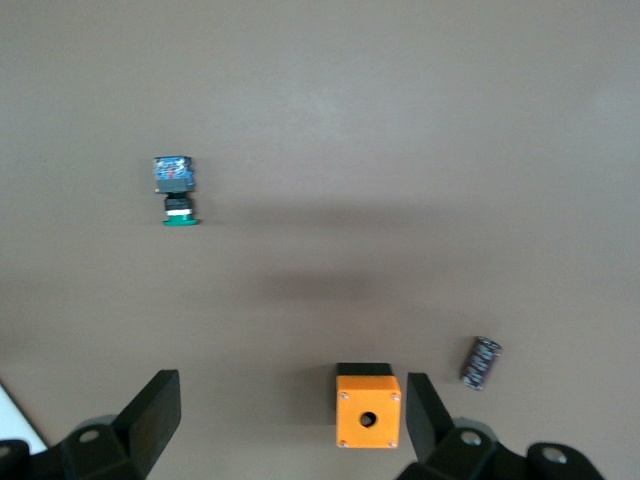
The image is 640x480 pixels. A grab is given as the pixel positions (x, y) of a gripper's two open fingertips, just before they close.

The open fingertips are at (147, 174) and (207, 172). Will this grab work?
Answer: Yes

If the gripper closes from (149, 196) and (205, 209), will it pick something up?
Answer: No

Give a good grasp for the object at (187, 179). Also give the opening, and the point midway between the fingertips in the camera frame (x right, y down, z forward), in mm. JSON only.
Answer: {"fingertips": [[153, 174], [203, 173]], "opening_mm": 58, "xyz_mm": [-168, -79, 449]}

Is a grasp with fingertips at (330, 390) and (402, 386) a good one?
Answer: Yes

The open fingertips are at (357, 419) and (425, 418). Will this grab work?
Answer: No

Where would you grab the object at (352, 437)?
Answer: [[330, 405], [401, 404]]

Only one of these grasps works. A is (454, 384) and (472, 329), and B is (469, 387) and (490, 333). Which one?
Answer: B

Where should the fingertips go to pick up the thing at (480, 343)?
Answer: [[463, 389], [492, 330]]

